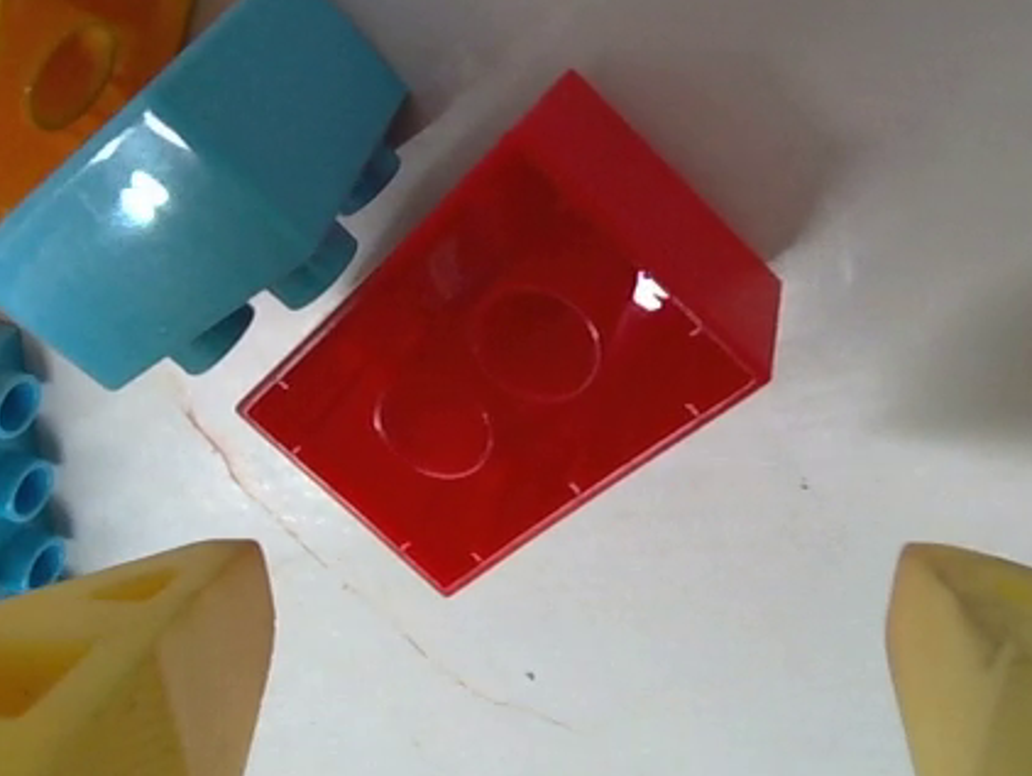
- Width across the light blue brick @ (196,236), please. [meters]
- Looks like 0.019 m.
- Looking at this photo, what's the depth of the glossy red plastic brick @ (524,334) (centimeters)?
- Maybe 9.5 cm.
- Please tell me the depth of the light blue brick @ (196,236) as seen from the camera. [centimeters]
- It's about 8.3 cm away.
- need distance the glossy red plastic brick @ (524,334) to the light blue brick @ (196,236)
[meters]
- Looks like 0.032 m.
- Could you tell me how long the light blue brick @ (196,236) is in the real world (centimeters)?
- Around 4.3 cm long.
